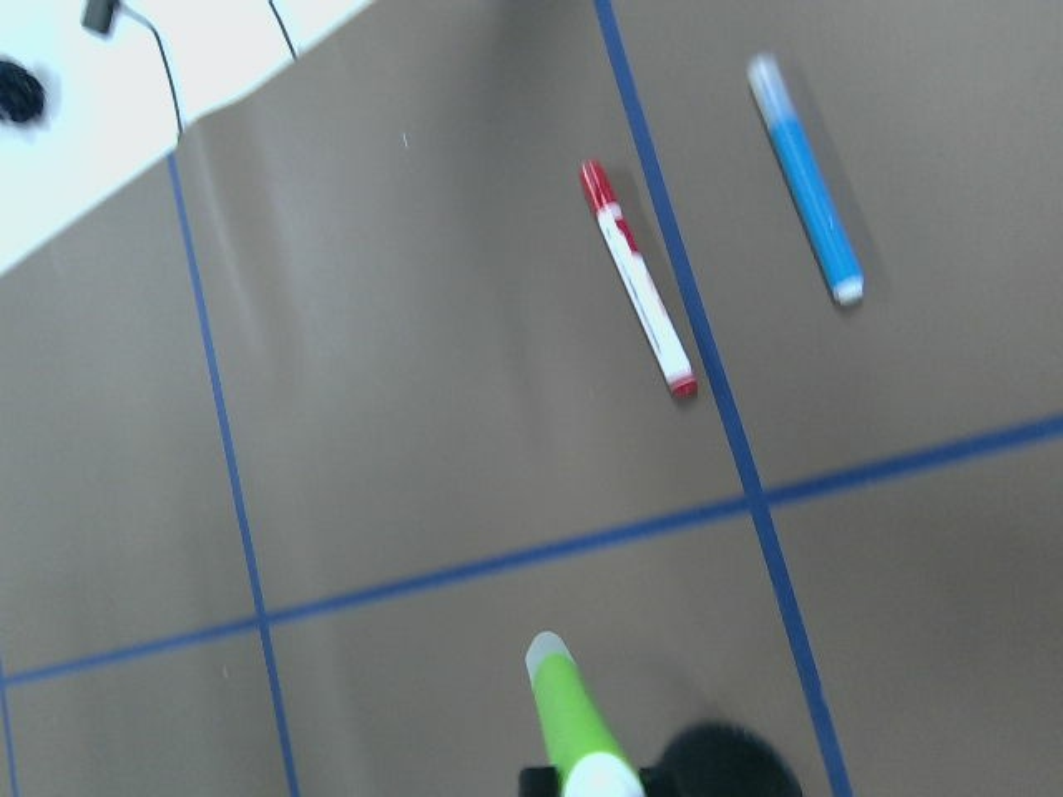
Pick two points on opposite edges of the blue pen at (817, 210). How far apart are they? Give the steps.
Physical size ~ 14.2 cm
Opposite edges: (756, 57), (854, 301)
Apparent size = sqrt((854 - 756)**2 + (301 - 57)**2) = 263 px
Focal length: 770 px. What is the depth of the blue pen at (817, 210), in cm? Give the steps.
Depth = focal length * physical size / apparent size = 770 * 14.2 / 263 = 41.6 cm
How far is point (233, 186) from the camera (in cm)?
62.6
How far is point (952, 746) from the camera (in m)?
0.371
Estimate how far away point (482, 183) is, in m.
0.509
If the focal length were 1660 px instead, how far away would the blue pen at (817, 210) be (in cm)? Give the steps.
Depth = focal length * physical size / apparent size = 1660 * 14.2 / 263 = 89.6 cm
